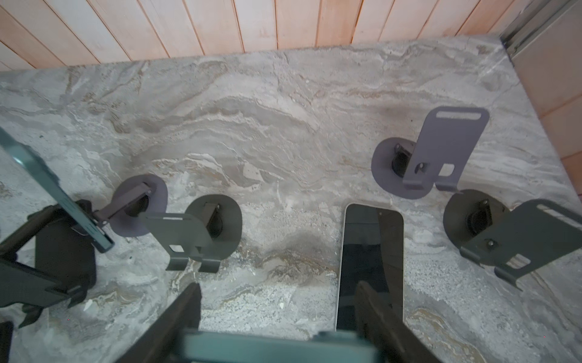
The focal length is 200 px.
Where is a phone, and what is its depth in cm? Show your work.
Pixel: (372, 236)
Edge pixels: (340, 266), (402, 271)
Span in the image = sqrt((402 - 340)^2 + (271 - 266)^2) = 62 px
Physical span ≈ 7.1 cm
Distance from the camera = focal length * physical span / span in the image = 200 * 7.1 / 62 = 22.9 cm
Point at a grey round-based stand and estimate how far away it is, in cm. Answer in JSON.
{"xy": [126, 224], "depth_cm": 27.9}
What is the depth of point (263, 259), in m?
0.254
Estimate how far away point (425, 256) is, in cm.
24.6
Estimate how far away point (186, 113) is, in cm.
33.1
